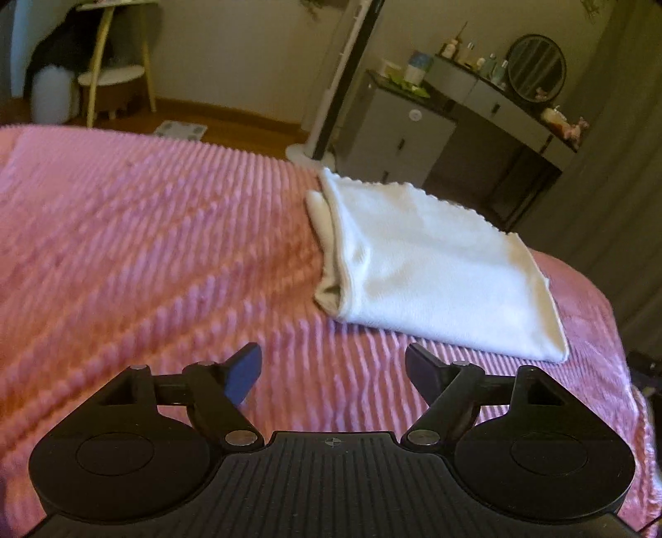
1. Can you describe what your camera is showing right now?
My black gripper is over a bed with a pink ribbed cover and a folded white cloth on it, with a vanity table, a round mirror and a small stool or table in the room behind.
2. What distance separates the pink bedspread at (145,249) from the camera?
10.2 inches
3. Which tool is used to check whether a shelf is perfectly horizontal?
A spirit level.
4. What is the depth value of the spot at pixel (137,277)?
9.5 inches
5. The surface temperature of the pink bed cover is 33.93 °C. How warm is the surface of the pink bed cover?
The surface of the pink bed cover is at 33.93 °C.
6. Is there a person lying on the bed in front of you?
No, nobody is there.
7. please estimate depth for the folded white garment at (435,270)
14.1 inches
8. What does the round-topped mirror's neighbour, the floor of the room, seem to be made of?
The floor looks like it is made of brown wood or a wood-look material.
